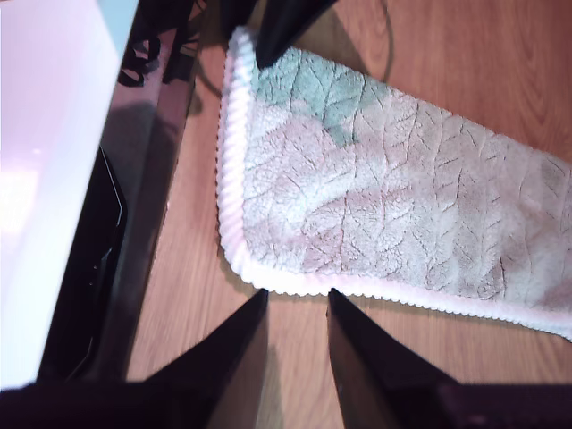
<question>depth of the surface at column 470, row 81
Give it in millimetres. Just the number.</question>
<answer>321</answer>
<question>Is the surface at column 509, row 376 nearer the camera than the surface at column 147, row 344 is?</question>
<answer>No.</answer>
<question>Could you estimate how far the surface at column 323, row 293 is from the camera, in millimetres? Just the number.</question>
<answer>200</answer>
<question>If you stretched a string from the surface at column 470, row 81 straight to the surface at column 323, row 210, how long would it be, in millimetres? Just the number.</question>
<answer>192</answer>
